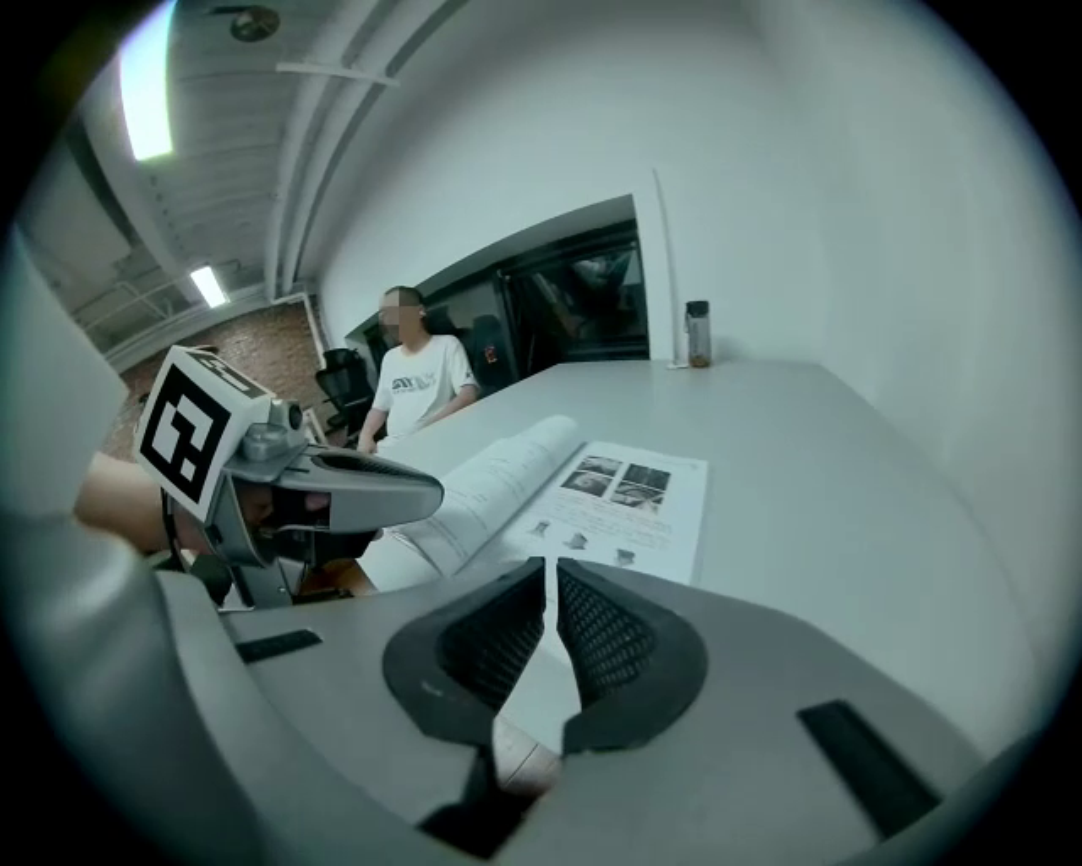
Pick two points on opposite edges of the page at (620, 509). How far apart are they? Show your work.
Physical size: about 17.0 cm
Opposite edges: (534, 497), (700, 521)
Size in the image = sqrt((700 - 534)^2 + (521 - 497)^2) = 168 px
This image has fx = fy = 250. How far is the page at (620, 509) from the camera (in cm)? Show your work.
Depth = focal length * physical size / size in the image = 250 * 17.0 / 168 = 25.3 cm
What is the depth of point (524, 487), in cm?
27.7
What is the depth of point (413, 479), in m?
0.165
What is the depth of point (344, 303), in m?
2.219
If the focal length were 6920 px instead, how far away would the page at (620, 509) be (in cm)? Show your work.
Depth = focal length * physical size / size in the image = 6920 * 17.0 / 168 = 700.2 cm
